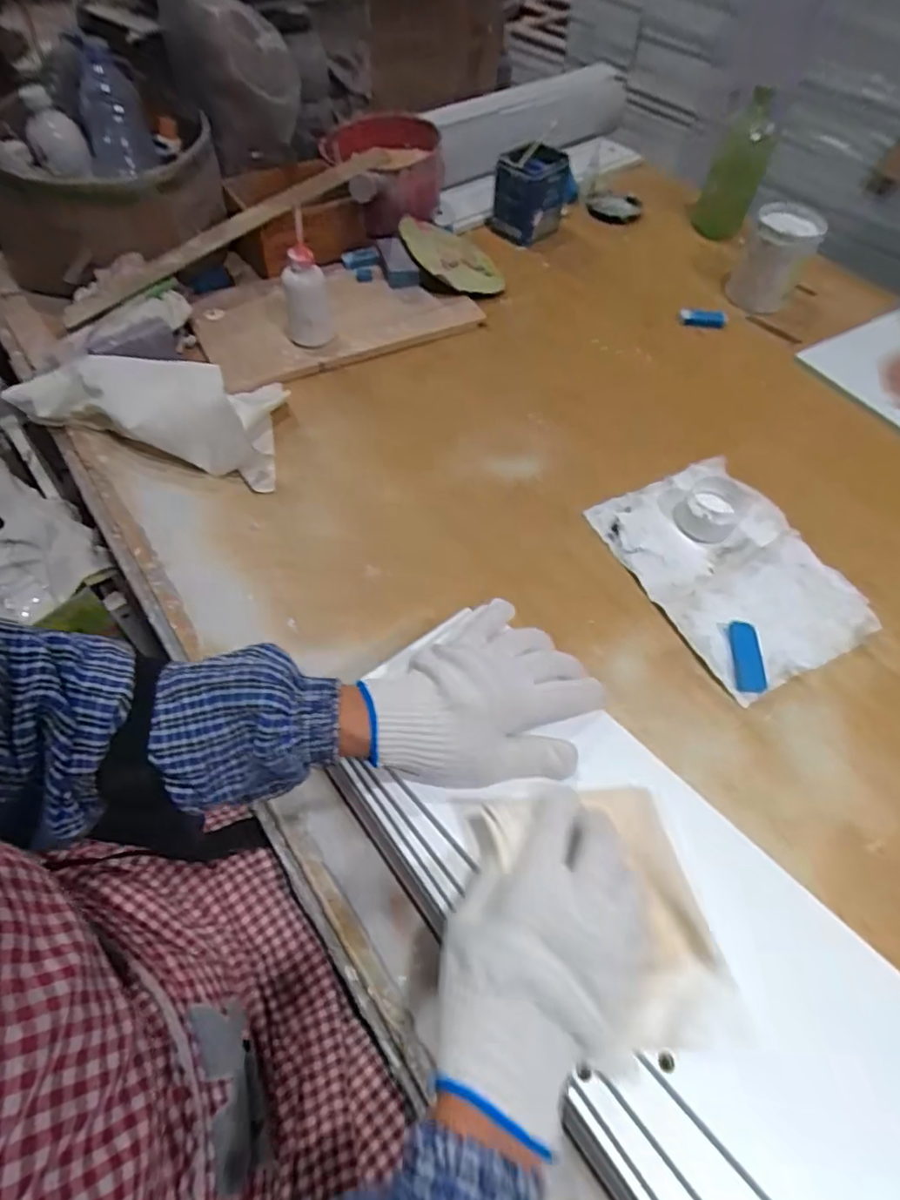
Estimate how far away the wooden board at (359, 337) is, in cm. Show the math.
Endpoints: (220, 371), (471, 299)
True size ≈ 38.3 cm
Size in pixels = √((471 - 220)² + (371 - 299)²) = 261 px
Focal length ≈ 600 px
Depth = focal length × true size / size in pixels = 600 × 38.3 / 261 = 88.0 cm
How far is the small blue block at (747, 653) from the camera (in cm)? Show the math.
Endpoints: (740, 621), (753, 695)
True size ≈ 7.3 cm
Size in pixels = √((753 - 740)² + (695 - 621)²) = 75 px
Depth = focal length × true size / size in pixels = 600 × 7.3 / 75 = 58.4 cm
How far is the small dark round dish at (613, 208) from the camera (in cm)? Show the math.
Endpoints: (584, 204), (642, 213)
True size ≈ 10.8 cm
Size in pixels = √((642 - 584)² + (213 - 204)²) = 59 px
Depth = focal length × true size / size in pixels = 600 × 10.8 / 59 = 109.8 cm
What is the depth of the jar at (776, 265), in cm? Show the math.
Endpoints: (806, 206), (742, 310)
True size ≈ 19.0 cm
Size in pixels = √((806 - 742)² + (310 - 206)²) = 122 px
Depth = focal length × true size / size in pixels = 600 × 19.0 / 122 = 93.4 cm
